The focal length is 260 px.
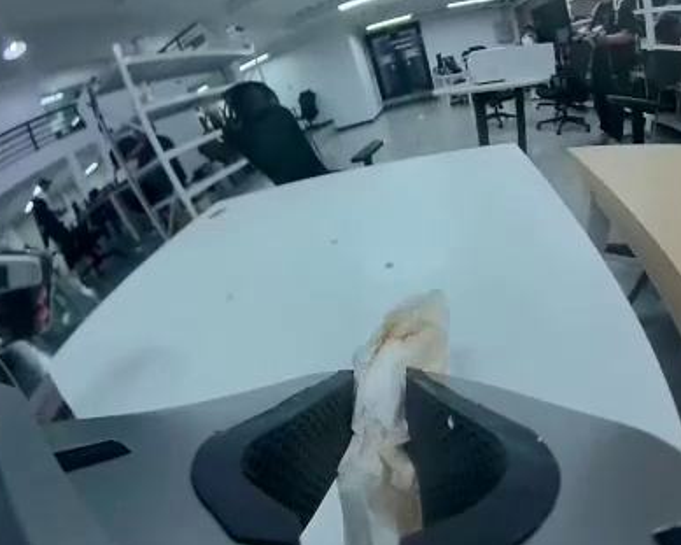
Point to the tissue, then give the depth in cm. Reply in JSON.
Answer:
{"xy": [405, 333], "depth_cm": 11.4}

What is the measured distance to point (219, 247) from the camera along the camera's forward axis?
461mm

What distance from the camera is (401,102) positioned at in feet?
17.20

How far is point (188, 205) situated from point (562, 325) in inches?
98.25

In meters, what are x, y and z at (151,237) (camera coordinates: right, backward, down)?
(-2.394, -3.024, -0.388)

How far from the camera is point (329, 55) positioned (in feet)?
15.79

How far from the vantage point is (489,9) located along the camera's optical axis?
3.25m

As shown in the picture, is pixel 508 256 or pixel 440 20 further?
pixel 440 20

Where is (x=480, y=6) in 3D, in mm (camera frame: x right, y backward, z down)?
(2638, -3272, -5315)

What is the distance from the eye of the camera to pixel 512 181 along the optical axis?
0.990ft

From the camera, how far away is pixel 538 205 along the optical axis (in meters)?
0.24

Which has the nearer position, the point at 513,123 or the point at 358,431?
the point at 358,431

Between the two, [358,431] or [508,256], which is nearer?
[358,431]

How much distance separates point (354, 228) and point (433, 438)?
0.934ft

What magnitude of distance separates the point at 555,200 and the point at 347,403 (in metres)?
0.31

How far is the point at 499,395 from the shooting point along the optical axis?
135 mm

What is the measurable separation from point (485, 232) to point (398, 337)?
0.634 feet

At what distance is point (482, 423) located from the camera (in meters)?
0.07
